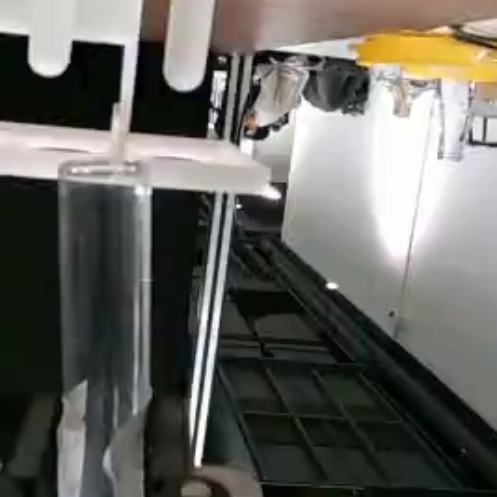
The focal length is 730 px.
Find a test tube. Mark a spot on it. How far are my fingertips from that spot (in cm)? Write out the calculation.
Where the fingertips would meet: at (112, 434), depth ≈ 15.6 cm
Test tube: at (103, 194), depth ≈ 13.4 cm
Forward = object depth - fingertip depth = 13.4 - 15.6 = -2.2 cm
Right of the fingertips ≈ 0.0 cm
Down from the fingertips ≈ -5.2 cm
Straight-line distance = √(forward² + right² + down²) = √((-2.2)² + 0.0² + (-5.2)²) = 5.6 cm
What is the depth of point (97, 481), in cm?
14.0
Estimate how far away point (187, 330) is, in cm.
145.7
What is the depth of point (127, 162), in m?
0.139
